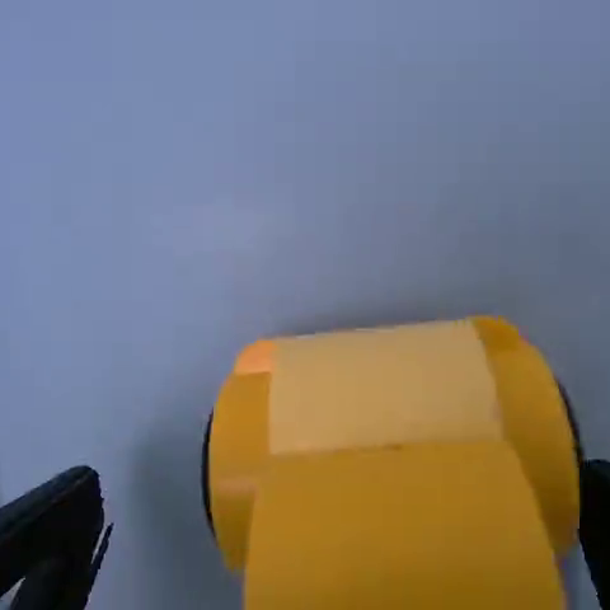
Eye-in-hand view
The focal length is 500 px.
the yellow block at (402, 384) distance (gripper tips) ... 0.031 metres.
